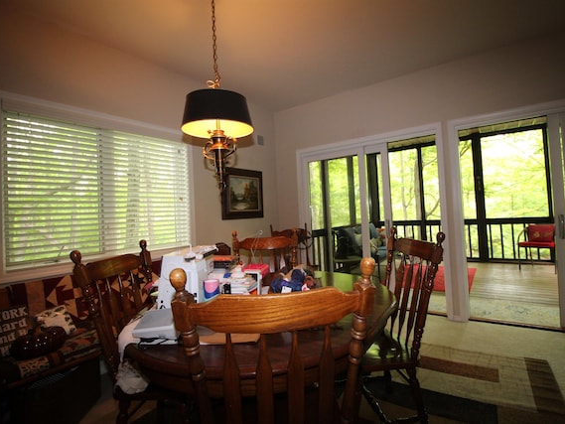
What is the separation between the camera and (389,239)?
1762 mm

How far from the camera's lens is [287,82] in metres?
3.31

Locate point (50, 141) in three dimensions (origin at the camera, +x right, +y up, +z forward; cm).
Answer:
(-182, 55, 222)

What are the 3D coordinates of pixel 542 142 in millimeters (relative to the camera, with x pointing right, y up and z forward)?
(5049, 1346, 4994)

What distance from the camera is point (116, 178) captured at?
2.57 m

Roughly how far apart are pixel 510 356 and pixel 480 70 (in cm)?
277

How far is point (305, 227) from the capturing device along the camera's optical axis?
4.00 m

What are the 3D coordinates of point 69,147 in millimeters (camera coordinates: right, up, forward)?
(-1741, 529, 2303)

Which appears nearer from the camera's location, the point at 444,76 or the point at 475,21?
the point at 475,21

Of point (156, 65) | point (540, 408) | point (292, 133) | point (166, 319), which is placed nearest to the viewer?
point (166, 319)

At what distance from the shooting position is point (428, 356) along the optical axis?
224 cm

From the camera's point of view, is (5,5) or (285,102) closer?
(5,5)

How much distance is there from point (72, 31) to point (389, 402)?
12.1 ft

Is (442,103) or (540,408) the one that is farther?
(442,103)

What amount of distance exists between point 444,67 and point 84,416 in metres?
4.42

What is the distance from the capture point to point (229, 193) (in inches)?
139

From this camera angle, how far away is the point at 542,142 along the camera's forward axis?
499cm

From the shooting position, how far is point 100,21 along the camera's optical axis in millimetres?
2183

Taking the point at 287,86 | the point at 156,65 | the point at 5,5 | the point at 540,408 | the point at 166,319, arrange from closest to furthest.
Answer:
the point at 166,319
the point at 540,408
the point at 5,5
the point at 156,65
the point at 287,86

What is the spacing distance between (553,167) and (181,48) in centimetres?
374

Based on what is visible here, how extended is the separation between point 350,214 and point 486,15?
2414 mm

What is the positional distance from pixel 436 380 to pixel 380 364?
1019 mm

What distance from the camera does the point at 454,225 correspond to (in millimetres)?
2885
